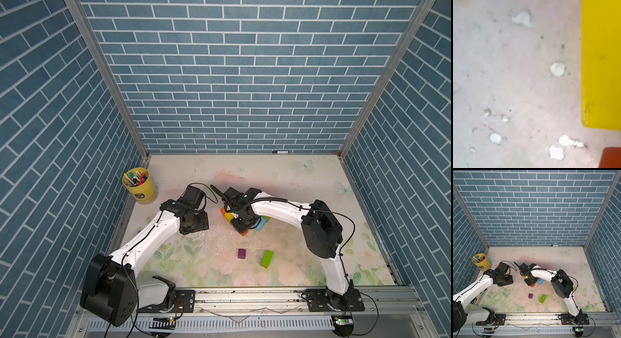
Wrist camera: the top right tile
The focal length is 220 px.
distance camera the spot at pixel (x=481, y=152) 13.3cm.
Compute the depth of the spot at pixel (x=584, y=134) in camera coordinates. 10.9cm.
At what distance from the camera does the spot at pixel (x=548, y=40) appear? 10.6cm.
Estimate the distance between the camera and the spot at pixel (x=598, y=150). 10.8cm.
In this image, which is closer: the spot at pixel (x=503, y=8) or the spot at pixel (x=604, y=8)? The spot at pixel (x=604, y=8).
what's the real distance the spot at pixel (x=481, y=152) to the spot at pixel (x=598, y=150) 6.1cm.
From this vantage point, how far off is the spot at pixel (x=539, y=111)? 11.5cm.
